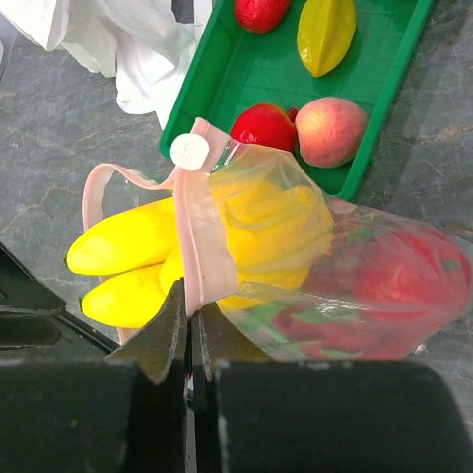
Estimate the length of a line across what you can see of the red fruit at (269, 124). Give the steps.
Real span ≈ 6.5 cm
Edge pixels: (238, 119), (296, 130)
Span in pixels = √((296 - 238)² + (130 - 119)²) = 59 px
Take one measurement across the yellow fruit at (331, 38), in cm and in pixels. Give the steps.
Real span ≈ 6.0 cm
Edge pixels: (297, 38), (352, 38)
Span in pixels = 352 - 297 = 55 px
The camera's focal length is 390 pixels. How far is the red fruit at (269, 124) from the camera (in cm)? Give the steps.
Depth = focal length · real span / span in pixels = 390 · 6.5 / 59 = 43.0 cm
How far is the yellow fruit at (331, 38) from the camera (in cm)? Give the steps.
Depth = focal length · real span / span in pixels = 390 · 6.0 / 55 = 42.5 cm
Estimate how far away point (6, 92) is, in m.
0.799
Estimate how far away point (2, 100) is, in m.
0.802
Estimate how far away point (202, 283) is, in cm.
12.4
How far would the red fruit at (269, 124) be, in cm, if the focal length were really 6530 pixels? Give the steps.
Depth = focal length · real span / span in pixels = 6530 · 6.5 / 59 = 719.4 cm
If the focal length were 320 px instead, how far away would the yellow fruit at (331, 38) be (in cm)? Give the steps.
Depth = focal length · real span / span in pixels = 320 · 6.0 / 55 = 34.9 cm
